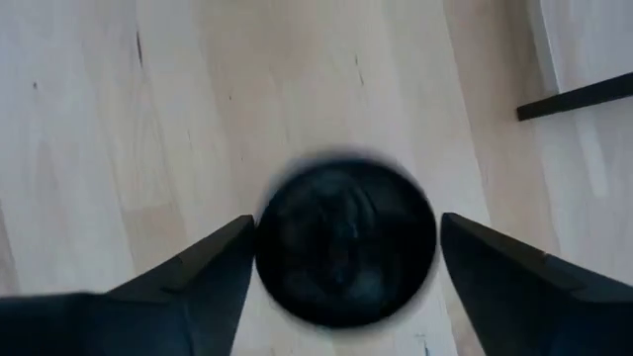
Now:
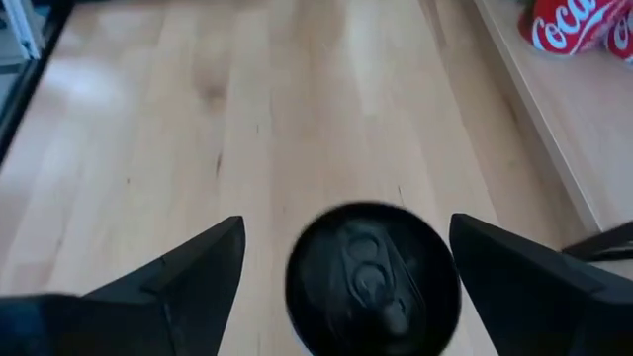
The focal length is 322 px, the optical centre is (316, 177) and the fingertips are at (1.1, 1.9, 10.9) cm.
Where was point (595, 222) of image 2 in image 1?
[556, 83]
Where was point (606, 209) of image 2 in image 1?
[570, 69]
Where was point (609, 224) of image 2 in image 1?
[569, 84]
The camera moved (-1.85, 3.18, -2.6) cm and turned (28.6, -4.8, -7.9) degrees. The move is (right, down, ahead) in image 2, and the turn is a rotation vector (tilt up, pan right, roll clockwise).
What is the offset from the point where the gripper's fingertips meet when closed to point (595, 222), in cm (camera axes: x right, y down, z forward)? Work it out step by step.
In image 1: (556, 83)
Lens distortion: small
With the camera's turn undone = (556, 83) rotated by (-28.6, 4.8, 7.9) degrees = (603, 285)
Parallax in y = 285 − 222 = 63 px
Pixels from centre = 285 − 177 = 108 px
Depth = (focal length × move down − pixels from centre × move ahead) / parallax = (322 × 3.18 − 108 × (-2.6)) / 63 = (1023.96 − (-280.8)) / 63 = 1304.76 / 63 = 20.7 cm
Right of the camera ≈ 18.3 cm
Down from the camera ≈ 3.0 cm
From the fingertips = (right, down, depth) − fingertips = (18.3, 3.0, 20.7) − (1.1, 1.9, 10.9) = (17.2, 1.1, 9.8) cm
Would the fingertips close on that exact spot? no
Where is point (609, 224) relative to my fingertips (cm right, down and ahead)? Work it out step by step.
In image 1: (569, 84)
Lens distortion: small
With the camera's turn undone = (569, 84) rotated by (-28.6, 4.8, 7.9) degrees = (619, 288)
Parallax in y = 288 − 224 = 64 px
Pixels from centre = 288 − 177 = 111 px
Depth = (focal length × move down − pixels from centre × move ahead) / parallax = (322 × 3.18 − 111 × (-2.6)) / 64 = (1023.96 − (-288.6)) / 64 = 1312.56 / 64 = 20.5 cm
Right of the camera ≈ 18.9 cm
Down from the camera ≈ 3.1 cm
From the fingertips = (right, down, depth) − fingertips = (18.9, 3.1, 20.5) − (1.1, 1.9, 10.9) = (17.8, 1.2, 9.6) cm
Would the fingertips close on that exact spot? no
